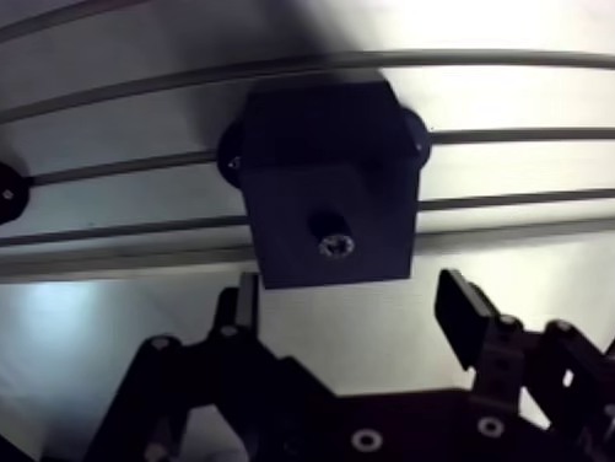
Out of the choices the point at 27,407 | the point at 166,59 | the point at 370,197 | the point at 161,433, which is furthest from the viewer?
the point at 27,407

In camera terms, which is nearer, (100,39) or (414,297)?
(100,39)

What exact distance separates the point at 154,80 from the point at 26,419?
51.8 cm

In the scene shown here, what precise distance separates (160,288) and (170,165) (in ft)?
0.338

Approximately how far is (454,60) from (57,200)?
0.258 m

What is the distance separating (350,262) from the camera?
0.222 metres

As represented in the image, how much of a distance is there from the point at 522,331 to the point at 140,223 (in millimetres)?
242

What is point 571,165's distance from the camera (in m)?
0.271

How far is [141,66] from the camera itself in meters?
0.221

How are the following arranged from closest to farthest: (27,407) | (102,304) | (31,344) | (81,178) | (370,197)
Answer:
(370,197) → (81,178) → (102,304) → (31,344) → (27,407)

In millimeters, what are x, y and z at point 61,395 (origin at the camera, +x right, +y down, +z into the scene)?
(-271, 184, 451)

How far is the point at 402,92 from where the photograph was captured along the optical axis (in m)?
0.239

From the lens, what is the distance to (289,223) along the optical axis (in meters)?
0.204

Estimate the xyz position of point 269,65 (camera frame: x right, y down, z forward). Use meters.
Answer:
(-0.018, -0.084, 0.230)

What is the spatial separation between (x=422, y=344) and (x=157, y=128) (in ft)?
0.893

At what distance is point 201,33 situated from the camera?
211 millimetres

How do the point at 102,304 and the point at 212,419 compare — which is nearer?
the point at 102,304

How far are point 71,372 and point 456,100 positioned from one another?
0.422 m

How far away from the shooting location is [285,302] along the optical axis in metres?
0.343

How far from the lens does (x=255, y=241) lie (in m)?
0.211

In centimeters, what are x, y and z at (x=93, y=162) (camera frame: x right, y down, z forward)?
(-12.7, -4.1, 26.0)

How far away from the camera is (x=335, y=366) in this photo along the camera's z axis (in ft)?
1.325

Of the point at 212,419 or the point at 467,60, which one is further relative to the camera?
the point at 212,419
